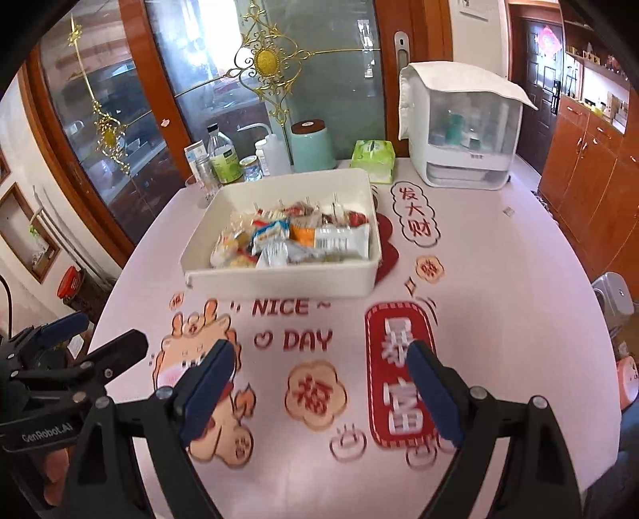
**distance from pixel [293, 352] to the white rectangular bin located at [279, 281]? Roughly is fine. Reply in plain English.**
Straight-line distance, pixel [293, 352] to the white rectangular bin located at [279, 281]: 101 mm.

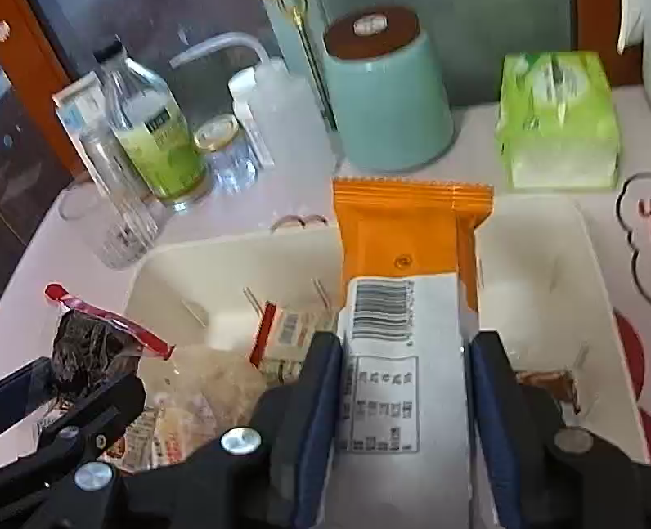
**distance from the orange-and-white packet located at [409, 306] to pixel [324, 300]? Roughly is fine. Reply in plain English.**
Straight-line distance, the orange-and-white packet located at [409, 306] to pixel [324, 300]: 267 mm.

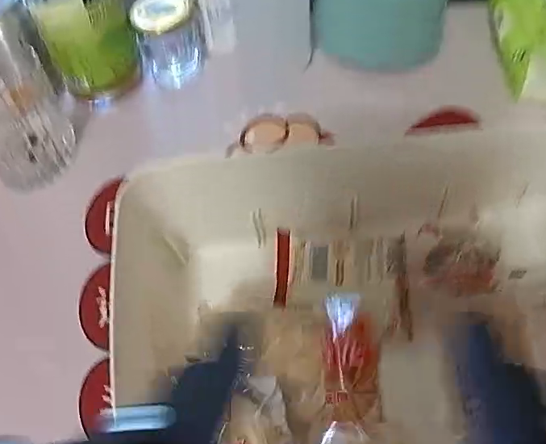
**distance from pixel [182, 196] to the white tray located at [159, 233]? Roughly is fine. Reply in plain English.**
Straight-line distance, pixel [182, 196] to the white tray located at [159, 233]: 28 mm.

